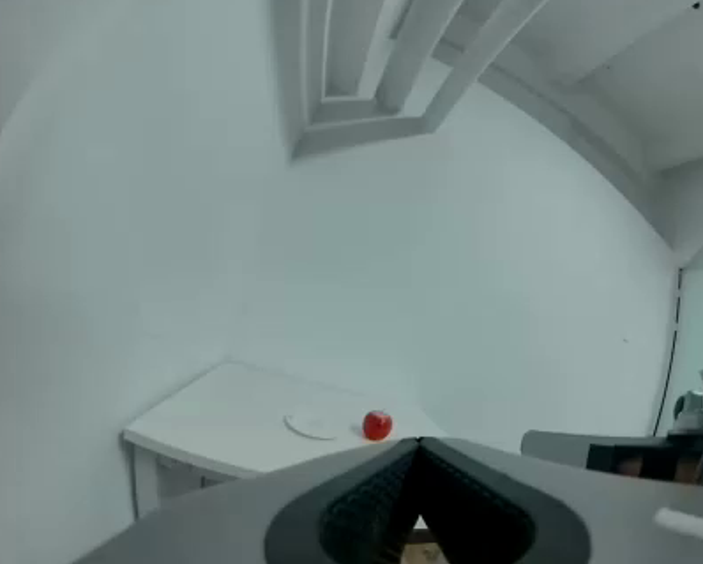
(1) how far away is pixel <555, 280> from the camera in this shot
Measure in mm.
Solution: 1166mm.
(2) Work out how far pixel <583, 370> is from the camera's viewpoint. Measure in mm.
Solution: 1142mm.
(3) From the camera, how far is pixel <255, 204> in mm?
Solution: 882mm.
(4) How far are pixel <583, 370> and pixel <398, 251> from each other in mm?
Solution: 1347mm.
